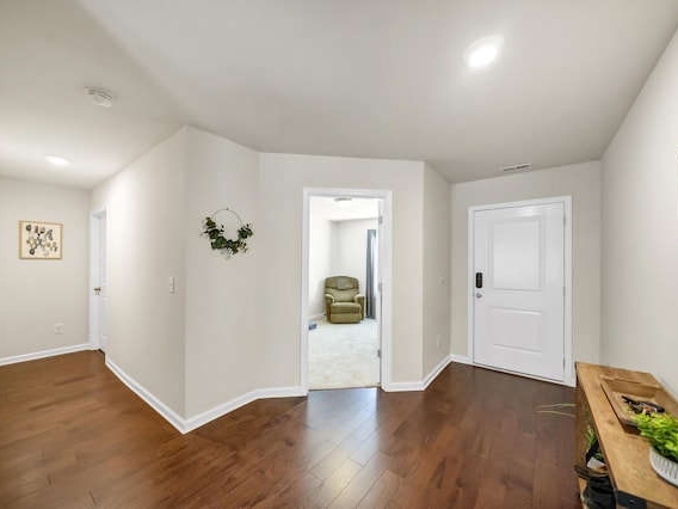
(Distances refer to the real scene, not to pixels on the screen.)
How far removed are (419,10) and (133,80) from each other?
1.63m

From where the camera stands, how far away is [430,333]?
10.8ft

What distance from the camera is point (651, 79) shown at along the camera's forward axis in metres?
1.66

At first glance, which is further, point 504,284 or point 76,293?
point 76,293

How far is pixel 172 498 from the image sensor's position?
1605 millimetres

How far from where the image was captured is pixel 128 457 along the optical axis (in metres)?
1.93

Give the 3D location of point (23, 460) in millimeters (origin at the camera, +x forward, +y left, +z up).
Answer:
(1879, 2118, -1380)

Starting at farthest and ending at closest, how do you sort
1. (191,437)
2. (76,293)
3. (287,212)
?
(76,293), (287,212), (191,437)

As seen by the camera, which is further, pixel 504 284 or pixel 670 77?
pixel 504 284

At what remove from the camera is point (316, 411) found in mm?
2555

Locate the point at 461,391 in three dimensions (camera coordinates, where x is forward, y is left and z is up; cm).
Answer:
(302, -127, -142)

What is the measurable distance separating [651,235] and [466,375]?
233 cm

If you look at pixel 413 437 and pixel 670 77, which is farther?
pixel 413 437

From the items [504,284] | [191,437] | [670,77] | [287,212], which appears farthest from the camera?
[504,284]

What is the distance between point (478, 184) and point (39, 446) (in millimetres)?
4874

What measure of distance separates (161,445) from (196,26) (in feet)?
8.55

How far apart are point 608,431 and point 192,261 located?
2.57 meters

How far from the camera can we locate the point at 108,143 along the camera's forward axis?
8.53 ft

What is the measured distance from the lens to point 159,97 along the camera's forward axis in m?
1.86

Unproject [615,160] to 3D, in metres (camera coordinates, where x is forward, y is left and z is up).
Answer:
(2.46, -2.30, 0.78)

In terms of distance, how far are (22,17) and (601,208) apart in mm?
4483

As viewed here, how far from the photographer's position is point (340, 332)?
17.7 feet

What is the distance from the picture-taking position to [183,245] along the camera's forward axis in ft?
7.39
